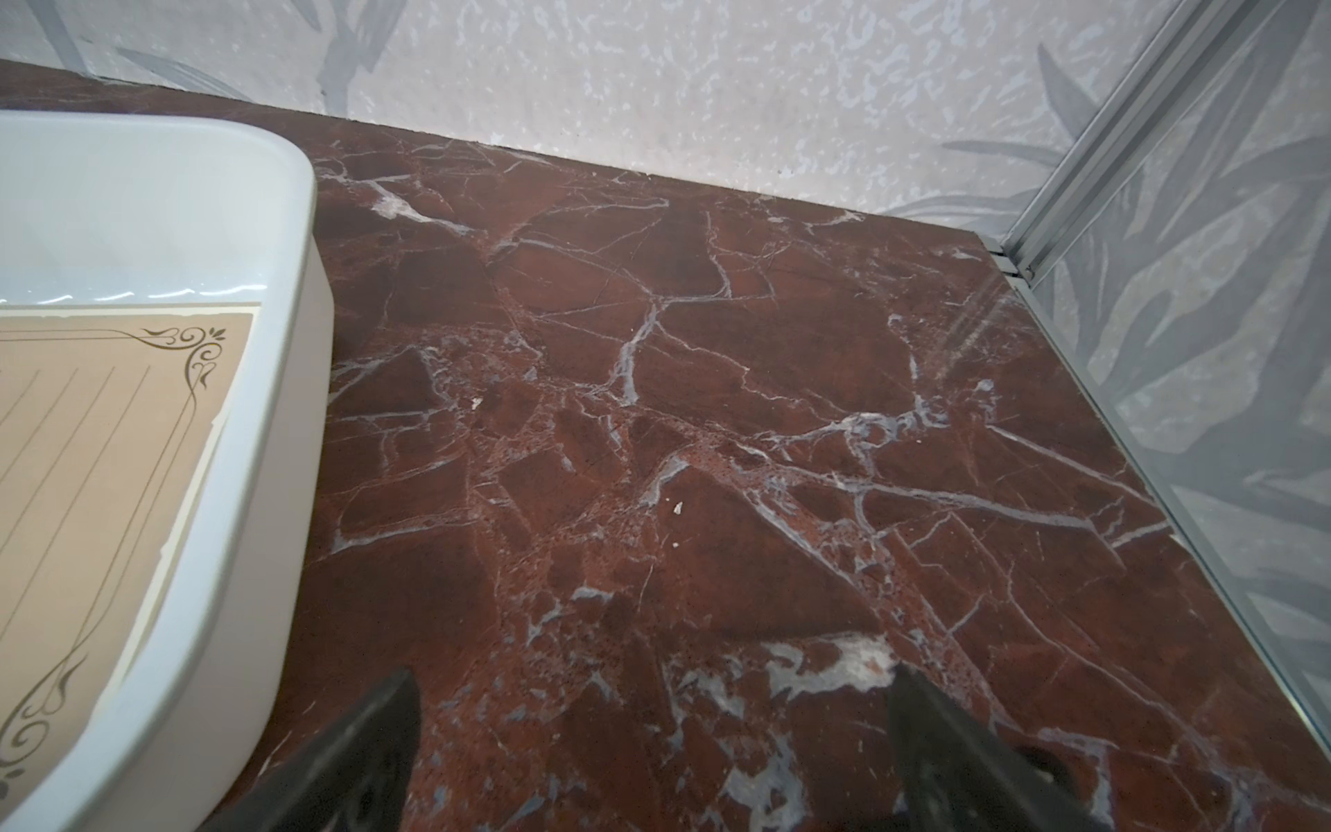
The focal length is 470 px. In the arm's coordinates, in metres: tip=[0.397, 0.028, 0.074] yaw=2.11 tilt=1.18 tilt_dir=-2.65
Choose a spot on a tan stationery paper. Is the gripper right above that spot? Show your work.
Tan stationery paper: pixel (113, 385)
Going straight down, the gripper lands at: (626, 745)
Offset right in the image ≈ -0.213 m
Offset up in the image ≈ 0.106 m
Image right, in the arm's axes = (cos(yaw), sin(yaw)) = (cos(2.11), sin(2.11)) = (-0.513, 0.858)
Image up, in the arm's axes = (-sin(yaw), cos(yaw)) = (-0.858, -0.513)
Move = offset right × image right + offset up × image up = -0.213 × (-0.513, 0.858) + 0.106 × (-0.858, -0.513) = (0.018, -0.237) m
New position = tip + move = (0.397, 0.028) + (0.018, -0.237) = (0.415, -0.209) m
Distance to move = √(0.018² + (-0.237)²) = 0.238 m
Lined up (within 0.02 m)? 0.238 ≥ 0.02, so no
